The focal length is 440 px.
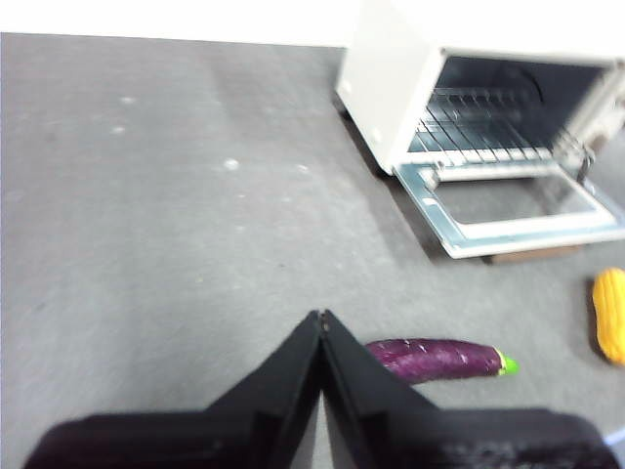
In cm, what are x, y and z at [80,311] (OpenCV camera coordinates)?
(-20.6, 6.6, 38.4)

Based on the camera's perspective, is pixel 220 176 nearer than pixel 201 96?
Yes

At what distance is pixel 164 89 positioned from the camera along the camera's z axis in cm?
64.3

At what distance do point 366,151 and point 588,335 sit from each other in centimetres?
35.5

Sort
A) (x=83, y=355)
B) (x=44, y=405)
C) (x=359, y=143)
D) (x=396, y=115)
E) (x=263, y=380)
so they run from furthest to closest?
(x=359, y=143), (x=396, y=115), (x=83, y=355), (x=44, y=405), (x=263, y=380)

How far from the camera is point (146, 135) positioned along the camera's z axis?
22.24 inches

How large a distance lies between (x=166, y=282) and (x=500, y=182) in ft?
1.580

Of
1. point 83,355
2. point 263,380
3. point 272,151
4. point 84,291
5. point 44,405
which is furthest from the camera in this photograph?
point 272,151

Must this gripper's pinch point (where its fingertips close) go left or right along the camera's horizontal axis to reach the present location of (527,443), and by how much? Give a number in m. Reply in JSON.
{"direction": "right", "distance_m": 0.023}

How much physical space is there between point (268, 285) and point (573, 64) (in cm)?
51.0

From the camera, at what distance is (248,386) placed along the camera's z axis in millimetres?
87

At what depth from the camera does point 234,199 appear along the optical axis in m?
0.517

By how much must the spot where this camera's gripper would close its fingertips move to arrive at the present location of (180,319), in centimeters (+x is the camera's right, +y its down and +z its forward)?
(-12.6, 4.6, 27.4)

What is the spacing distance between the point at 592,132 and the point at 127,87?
2.149ft

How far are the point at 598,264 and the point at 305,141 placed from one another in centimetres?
41.5

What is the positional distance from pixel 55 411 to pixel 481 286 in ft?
1.379

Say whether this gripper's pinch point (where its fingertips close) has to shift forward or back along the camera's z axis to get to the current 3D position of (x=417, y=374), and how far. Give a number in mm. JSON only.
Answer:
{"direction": "forward", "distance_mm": 255}

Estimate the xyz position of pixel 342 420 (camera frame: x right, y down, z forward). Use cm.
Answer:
(0.4, 3.7, 8.8)

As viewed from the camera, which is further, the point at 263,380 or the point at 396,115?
the point at 396,115

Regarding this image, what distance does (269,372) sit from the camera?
0.301ft

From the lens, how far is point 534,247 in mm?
529

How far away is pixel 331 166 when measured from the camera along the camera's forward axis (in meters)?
0.598

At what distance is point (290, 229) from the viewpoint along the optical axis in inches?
19.80

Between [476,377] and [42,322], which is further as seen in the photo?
[476,377]

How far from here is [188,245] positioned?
0.456 metres

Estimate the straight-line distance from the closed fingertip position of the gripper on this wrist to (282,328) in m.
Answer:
0.297

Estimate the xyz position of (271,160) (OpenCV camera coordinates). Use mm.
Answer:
(-63, -98, 581)
